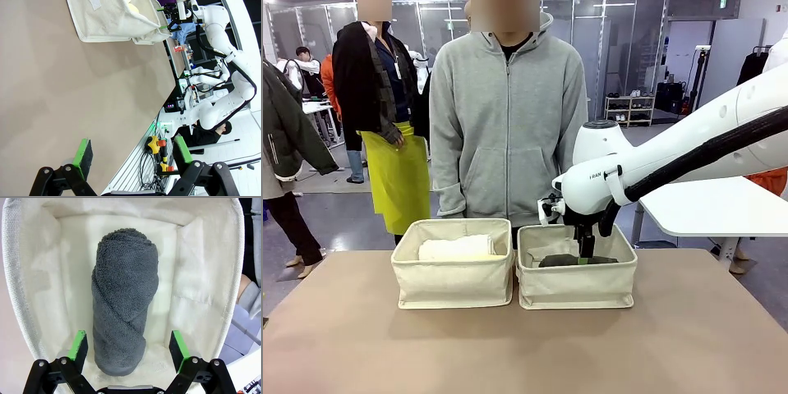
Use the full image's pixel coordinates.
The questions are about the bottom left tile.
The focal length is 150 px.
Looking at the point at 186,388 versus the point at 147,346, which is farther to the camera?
the point at 147,346

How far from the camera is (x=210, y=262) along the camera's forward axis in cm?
17.2

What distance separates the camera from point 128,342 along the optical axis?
17.7cm

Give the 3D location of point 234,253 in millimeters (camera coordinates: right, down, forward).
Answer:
(117, -51, 133)

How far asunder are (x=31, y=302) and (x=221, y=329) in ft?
0.710

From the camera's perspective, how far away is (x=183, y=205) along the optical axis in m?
0.161

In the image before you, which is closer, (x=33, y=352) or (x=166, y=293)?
(x=33, y=352)

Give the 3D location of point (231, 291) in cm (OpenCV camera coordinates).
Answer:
(11.9, -0.8, 14.6)

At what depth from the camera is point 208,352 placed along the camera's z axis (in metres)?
0.189

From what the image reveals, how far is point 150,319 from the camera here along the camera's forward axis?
26.6cm

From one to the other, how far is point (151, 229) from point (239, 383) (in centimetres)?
105.9

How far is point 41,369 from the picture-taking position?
0.252 ft

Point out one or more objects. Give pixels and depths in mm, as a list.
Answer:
- grey towel (124, 304): 159 mm

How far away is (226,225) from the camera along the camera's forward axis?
0.129m

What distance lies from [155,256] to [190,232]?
3.40 inches

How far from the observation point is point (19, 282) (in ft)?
0.304

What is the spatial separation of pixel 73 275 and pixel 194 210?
195mm

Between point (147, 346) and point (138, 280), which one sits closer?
point (138, 280)
